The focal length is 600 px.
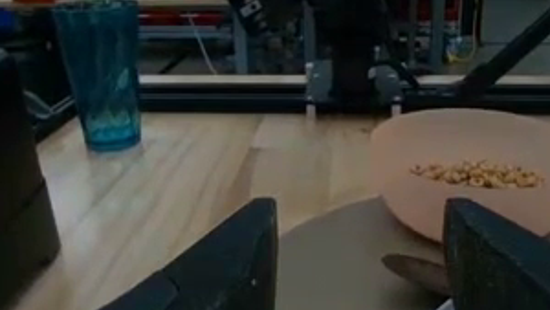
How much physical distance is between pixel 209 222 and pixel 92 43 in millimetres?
247

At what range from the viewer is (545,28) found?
2.261ft

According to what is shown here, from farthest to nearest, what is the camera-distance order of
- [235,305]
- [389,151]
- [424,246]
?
[389,151]
[424,246]
[235,305]

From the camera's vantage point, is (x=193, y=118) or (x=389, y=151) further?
(x=193, y=118)

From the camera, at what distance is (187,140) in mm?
694

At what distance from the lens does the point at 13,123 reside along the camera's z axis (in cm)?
41.9

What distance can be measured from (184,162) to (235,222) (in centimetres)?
54.8

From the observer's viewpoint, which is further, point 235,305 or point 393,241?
point 393,241

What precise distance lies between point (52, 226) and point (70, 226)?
4.9cm

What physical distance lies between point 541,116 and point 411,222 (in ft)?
1.21

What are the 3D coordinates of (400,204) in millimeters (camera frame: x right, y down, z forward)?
(96, 37, 450)

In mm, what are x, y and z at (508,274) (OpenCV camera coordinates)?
(31, 16, 78)

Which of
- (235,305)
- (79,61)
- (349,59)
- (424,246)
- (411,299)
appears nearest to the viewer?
(235,305)

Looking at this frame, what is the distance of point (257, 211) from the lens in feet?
0.33

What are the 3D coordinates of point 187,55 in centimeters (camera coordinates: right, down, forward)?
(-55.4, -64.3, 386.2)

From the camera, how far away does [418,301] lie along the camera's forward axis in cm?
39.2

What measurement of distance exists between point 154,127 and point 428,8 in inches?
118.51

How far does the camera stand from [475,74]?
729 mm

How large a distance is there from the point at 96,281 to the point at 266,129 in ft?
1.06

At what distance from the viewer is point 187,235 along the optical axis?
0.49 m

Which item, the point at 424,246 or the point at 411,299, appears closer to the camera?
the point at 411,299

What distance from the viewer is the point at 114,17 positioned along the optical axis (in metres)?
0.62

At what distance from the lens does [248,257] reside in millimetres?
80
